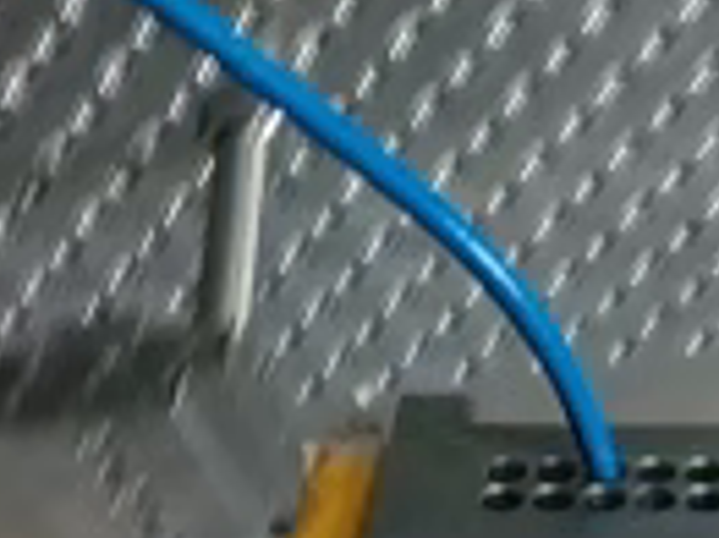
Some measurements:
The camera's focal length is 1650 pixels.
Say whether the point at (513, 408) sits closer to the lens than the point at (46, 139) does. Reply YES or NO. NO.
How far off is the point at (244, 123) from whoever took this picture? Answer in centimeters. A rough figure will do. 36
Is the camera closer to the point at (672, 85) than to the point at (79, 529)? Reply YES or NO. YES.
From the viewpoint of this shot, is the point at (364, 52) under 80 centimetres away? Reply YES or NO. YES.
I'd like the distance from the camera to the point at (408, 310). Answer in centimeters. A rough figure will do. 41
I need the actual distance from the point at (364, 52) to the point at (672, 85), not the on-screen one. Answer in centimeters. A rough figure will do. 7
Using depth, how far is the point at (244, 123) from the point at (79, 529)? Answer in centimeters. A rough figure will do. 17
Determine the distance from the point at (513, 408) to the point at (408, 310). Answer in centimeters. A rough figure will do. 5
